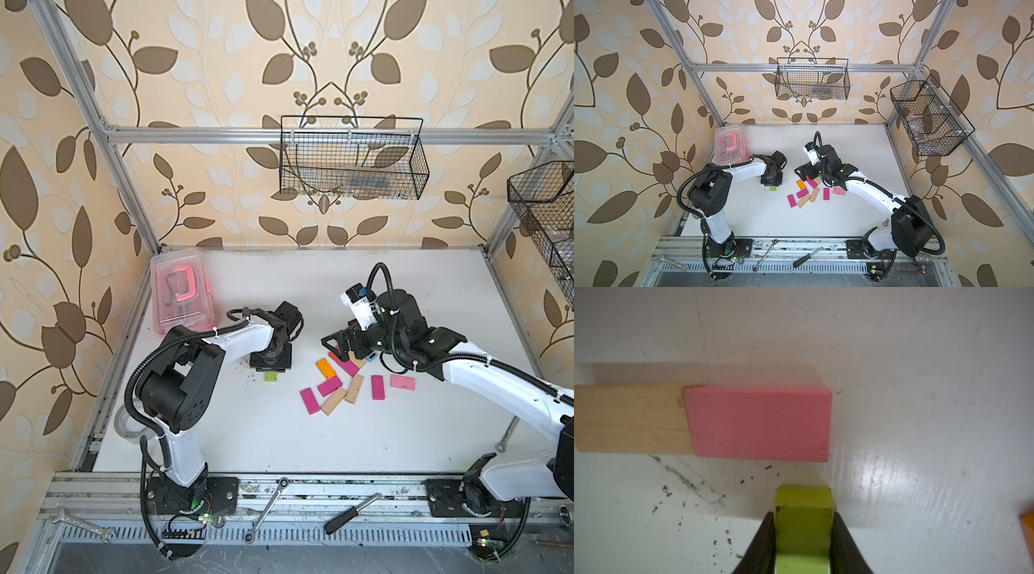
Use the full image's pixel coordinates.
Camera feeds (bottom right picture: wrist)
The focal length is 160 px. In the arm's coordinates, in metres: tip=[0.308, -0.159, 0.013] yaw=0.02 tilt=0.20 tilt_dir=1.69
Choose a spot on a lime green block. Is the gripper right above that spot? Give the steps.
Lime green block: at (803, 520)
Where the gripper would land: (804, 520)
Gap right in the image ≈ 0.000 m
Gap up in the image ≈ 0.014 m
Image right, in the arm's axes = (cos(yaw), sin(yaw)) = (cos(0.02), sin(0.02)) = (1.000, 0.020)
Image up, in the arm's axes = (-sin(yaw), cos(yaw)) = (-0.020, 1.000)
Move = gap right * image right + gap up * image up = 0.000 * (1.000, 0.020) + 0.014 * (-0.020, 1.000) = (0.000, 0.014) m
New position = tip + move = (0.308, -0.159) + (0.000, 0.014) = (0.308, -0.145) m
Length of the move = sqrt(0.000^2 + 0.014^2) = 0.014 m
Lined up (within 0.02 m)? 0.014 < 0.02, so yes
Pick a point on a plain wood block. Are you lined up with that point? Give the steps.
Plain wood block: at (631, 418)
Where the gripper would land: (804, 520)
Gap right in the image ≈ -0.075 m
Gap up in the image ≈ 0.061 m
Image right, in the arm's axes = (cos(yaw), sin(yaw)) = (cos(0.02), sin(0.02)) = (1.000, 0.020)
Image up, in the arm's axes = (-sin(yaw), cos(yaw)) = (-0.020, 1.000)
Move = gap right * image right + gap up * image up = -0.075 * (1.000, 0.020) + 0.061 * (-0.020, 1.000) = (-0.076, 0.059) m
New position = tip + move = (0.308, -0.159) + (-0.076, 0.059) = (0.232, -0.100) m
Length of the move = sqrt((-0.076)^2 + 0.059^2) = 0.096 m
Lined up (within 0.02 m)? 0.096 >= 0.02, so no
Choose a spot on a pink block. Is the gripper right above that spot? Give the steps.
Pink block: at (757, 426)
Where the gripper would land: (804, 520)
Gap right in the image ≈ -0.018 m
Gap up in the image ≈ 0.058 m
Image right, in the arm's axes = (cos(yaw), sin(yaw)) = (cos(0.02), sin(0.02)) = (1.000, 0.020)
Image up, in the arm's axes = (-sin(yaw), cos(yaw)) = (-0.020, 1.000)
Move = gap right * image right + gap up * image up = -0.018 * (1.000, 0.020) + 0.058 * (-0.020, 1.000) = (-0.019, 0.058) m
New position = tip + move = (0.308, -0.159) + (-0.019, 0.058) = (0.289, -0.101) m
Length of the move = sqrt((-0.019)^2 + 0.058^2) = 0.061 m
Lined up (within 0.02 m)? 0.061 >= 0.02, so no
